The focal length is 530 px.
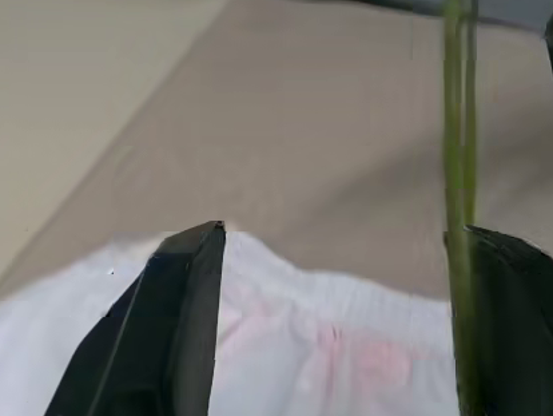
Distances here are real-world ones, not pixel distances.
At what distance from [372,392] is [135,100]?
38.1 centimetres

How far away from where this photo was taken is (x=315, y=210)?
1.374 ft

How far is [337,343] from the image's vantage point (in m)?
0.304

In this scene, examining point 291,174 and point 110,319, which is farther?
point 291,174

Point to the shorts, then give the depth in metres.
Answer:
(298, 397), 0.283 metres

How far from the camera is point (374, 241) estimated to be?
0.395 meters

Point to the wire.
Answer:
(460, 158)

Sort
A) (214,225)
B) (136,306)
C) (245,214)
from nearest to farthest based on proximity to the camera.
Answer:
(136,306) < (214,225) < (245,214)

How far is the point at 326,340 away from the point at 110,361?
0.253 meters

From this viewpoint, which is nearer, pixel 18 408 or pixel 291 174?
pixel 18 408

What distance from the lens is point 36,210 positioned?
0.415 metres

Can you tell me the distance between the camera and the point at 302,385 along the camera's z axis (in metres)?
0.288

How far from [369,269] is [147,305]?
31.9 cm

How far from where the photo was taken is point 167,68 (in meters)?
0.588

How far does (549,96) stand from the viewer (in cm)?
56.5

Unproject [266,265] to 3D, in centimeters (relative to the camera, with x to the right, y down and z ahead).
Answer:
(-0.6, 3.7, 34.3)

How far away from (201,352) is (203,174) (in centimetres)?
37.9

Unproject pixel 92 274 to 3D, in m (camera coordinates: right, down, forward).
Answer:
(-0.109, 0.040, 0.315)

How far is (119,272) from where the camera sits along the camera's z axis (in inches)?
12.41
